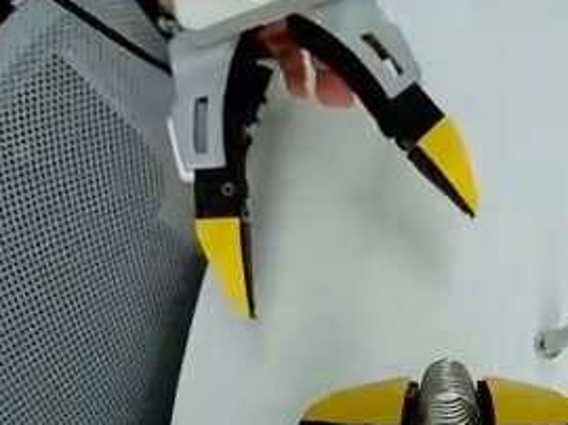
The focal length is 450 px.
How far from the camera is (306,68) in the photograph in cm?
25.1

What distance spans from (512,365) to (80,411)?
0.825 ft

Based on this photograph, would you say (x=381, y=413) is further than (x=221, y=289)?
No

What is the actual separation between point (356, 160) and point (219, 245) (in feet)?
0.430

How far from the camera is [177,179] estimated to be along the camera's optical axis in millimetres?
295

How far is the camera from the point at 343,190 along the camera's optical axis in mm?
286

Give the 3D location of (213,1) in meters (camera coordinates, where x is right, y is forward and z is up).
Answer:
(-0.032, 0.157, 0.078)

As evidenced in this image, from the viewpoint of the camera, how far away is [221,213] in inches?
7.82

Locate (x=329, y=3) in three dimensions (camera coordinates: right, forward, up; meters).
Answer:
(0.016, 0.194, 0.098)

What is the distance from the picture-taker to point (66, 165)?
0.226 metres

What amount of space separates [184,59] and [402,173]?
0.159 m

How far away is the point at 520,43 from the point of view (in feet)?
1.034

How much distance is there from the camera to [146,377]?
269 millimetres

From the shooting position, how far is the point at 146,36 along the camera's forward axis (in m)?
0.256

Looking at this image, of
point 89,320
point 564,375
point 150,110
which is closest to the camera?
point 564,375

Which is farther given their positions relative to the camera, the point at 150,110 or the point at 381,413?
the point at 150,110

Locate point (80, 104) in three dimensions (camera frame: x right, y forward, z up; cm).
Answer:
(-11.8, 22.8, 5.6)

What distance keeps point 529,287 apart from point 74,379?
274mm

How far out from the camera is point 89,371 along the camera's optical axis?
234 millimetres

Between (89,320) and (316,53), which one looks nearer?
(316,53)

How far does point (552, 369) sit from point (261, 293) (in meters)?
0.176

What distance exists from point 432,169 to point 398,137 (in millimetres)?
22

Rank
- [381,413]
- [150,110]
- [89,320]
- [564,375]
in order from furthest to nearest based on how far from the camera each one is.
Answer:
1. [150,110]
2. [89,320]
3. [564,375]
4. [381,413]
